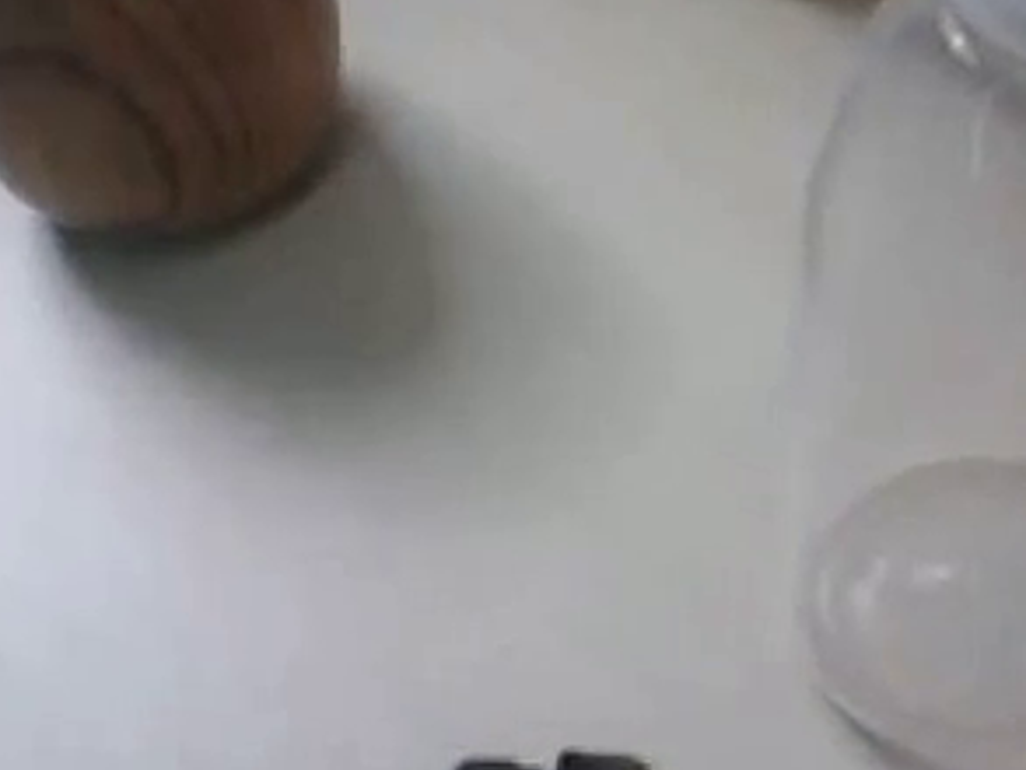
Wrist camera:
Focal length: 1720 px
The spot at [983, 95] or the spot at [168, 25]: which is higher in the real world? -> It's the spot at [983, 95].
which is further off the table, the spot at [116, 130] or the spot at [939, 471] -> It's the spot at [939, 471].
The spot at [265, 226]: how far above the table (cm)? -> It's 0.0 centimeters up.
